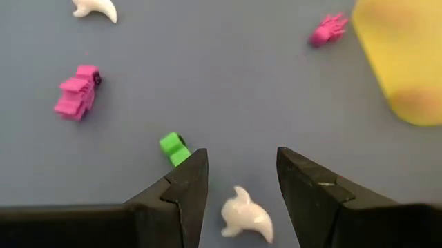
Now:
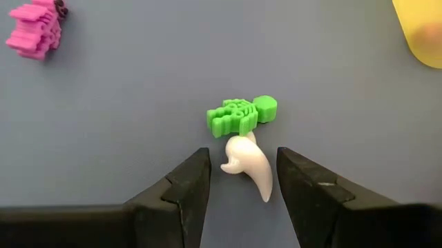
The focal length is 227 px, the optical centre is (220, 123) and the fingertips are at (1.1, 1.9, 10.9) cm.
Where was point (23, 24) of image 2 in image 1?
[68, 94]
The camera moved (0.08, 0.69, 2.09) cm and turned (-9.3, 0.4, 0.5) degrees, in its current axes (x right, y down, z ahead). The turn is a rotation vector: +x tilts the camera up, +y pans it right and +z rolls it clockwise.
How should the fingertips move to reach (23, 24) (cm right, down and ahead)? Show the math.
In image 1: (68, 94)
Lens distortion: small
Without the rotation = (68, 94) rotated by (9.3, -0.4, -0.5) degrees = (60, 57)
Disparity in x = 60 - 23 = 37 px
Pixels from centre = 60 - 220 = -160 px
Depth = (focal length × move right - pixels from centre × move ahead) / disparity = (227 × 0.08 - (-160) × 2.09) / 37 = (18.16 - (-334.4)) / 37 = 352.56 / 37 = 9.5 cm
Right of the camera ≈ -8.4 cm
Down from the camera ≈ -4.2 cm
From the fingertips = (right, down, depth) - fingertips = (-8.4, -4.2, 9.5) - (1.1, 1.9, 10.9) = (-9.5, -6.1, -1.4) cm
Between the fingers? no
